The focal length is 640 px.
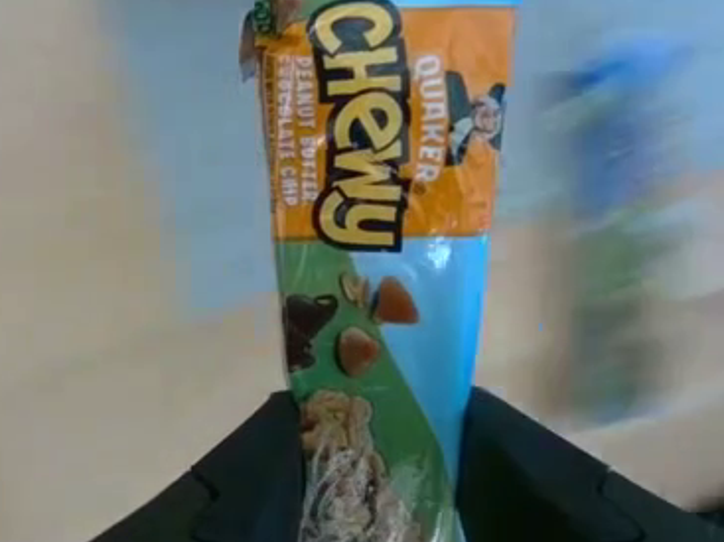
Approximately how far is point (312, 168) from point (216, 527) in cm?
4.6

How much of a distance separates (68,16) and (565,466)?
166 mm

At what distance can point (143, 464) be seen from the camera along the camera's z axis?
0.201 metres

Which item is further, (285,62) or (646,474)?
(646,474)

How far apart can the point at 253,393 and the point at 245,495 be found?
5.71 inches

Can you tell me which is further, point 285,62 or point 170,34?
point 170,34

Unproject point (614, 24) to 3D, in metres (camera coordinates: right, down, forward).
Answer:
(0.082, -0.081, 0.225)

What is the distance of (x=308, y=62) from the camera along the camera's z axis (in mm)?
82

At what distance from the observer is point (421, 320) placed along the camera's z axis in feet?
0.283

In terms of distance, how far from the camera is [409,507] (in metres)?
0.088

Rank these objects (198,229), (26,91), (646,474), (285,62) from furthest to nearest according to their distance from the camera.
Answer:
(646,474) → (198,229) → (26,91) → (285,62)

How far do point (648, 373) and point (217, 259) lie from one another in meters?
0.177

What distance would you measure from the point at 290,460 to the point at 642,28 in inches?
8.15

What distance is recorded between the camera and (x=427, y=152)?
8.3 cm

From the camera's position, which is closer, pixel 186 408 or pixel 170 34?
pixel 170 34

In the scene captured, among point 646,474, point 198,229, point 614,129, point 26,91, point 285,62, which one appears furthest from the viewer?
point 646,474

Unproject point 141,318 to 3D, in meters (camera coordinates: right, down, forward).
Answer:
(-0.069, 0.015, 0.191)

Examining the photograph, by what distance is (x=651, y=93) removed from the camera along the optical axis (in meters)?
0.235

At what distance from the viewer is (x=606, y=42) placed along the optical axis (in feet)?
0.739

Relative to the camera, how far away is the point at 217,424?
20.7 centimetres

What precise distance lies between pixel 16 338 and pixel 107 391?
3.2cm

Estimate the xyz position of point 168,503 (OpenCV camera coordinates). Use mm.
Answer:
(-21, 25, 65)

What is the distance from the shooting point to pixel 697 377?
272 millimetres
